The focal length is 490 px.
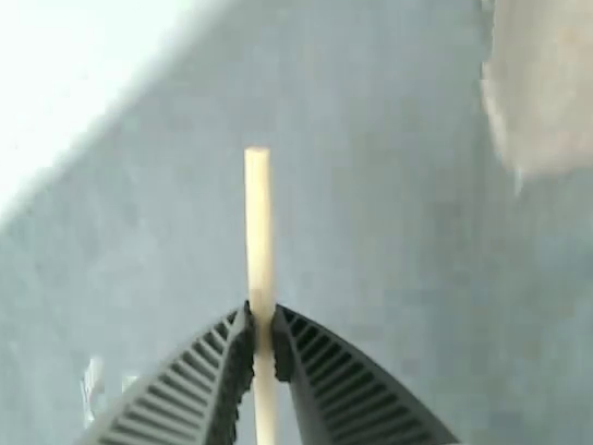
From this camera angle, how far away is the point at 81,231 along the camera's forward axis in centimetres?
39.8

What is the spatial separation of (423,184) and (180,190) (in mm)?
181

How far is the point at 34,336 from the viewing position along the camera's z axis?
15.33 inches

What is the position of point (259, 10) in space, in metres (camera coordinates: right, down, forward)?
(-0.028, -0.164, 0.387)

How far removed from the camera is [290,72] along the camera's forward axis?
0.37m

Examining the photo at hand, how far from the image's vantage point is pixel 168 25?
1.264ft

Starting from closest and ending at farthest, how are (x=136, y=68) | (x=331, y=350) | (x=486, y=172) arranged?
(x=331, y=350) < (x=486, y=172) < (x=136, y=68)

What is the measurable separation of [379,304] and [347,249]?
42 millimetres

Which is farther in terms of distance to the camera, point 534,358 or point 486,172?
point 486,172

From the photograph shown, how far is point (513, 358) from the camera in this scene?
28.2 cm

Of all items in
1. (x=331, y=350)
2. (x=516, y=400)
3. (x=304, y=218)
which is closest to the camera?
(x=331, y=350)

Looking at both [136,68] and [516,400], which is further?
[136,68]

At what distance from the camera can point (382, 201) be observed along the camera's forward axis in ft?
1.07

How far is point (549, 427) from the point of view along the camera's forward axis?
0.881 feet

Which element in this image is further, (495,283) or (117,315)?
(117,315)

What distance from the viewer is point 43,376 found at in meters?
0.38

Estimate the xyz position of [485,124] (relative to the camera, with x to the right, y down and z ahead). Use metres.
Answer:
(0.121, -0.062, 0.317)

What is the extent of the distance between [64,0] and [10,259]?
0.22 meters

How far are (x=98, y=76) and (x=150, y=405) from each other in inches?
13.71

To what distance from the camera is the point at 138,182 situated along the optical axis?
391 millimetres

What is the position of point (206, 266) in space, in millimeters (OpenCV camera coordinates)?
(-65, 32, 356)

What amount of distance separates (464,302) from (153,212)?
9.28 inches
